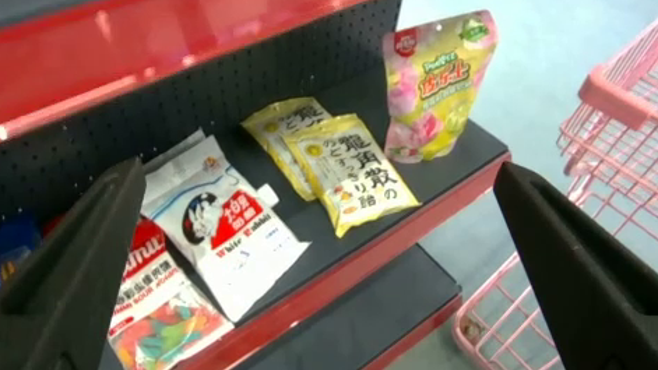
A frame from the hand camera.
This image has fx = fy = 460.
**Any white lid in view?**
No

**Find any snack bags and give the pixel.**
(x=330, y=166)

